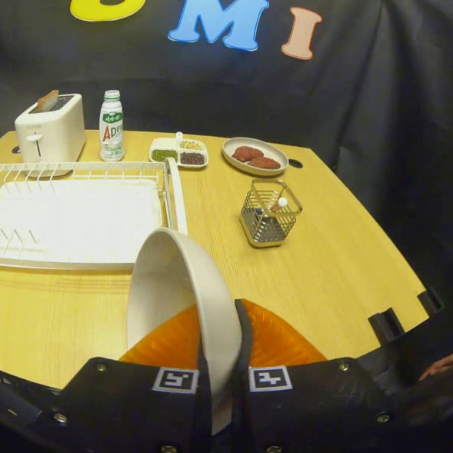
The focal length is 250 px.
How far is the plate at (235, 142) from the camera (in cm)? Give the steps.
Actual size ≈ 19.7 cm
Edges: (222, 146), (286, 167)
Size in pixels = √((286 - 222)² + (167 - 146)²) = 67 px
Depth = focal length × actual size / size in pixels = 250 × 19.7 / 67 = 73.5 cm
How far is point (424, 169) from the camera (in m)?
0.701
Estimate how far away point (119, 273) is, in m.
0.337
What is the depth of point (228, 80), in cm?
76.4
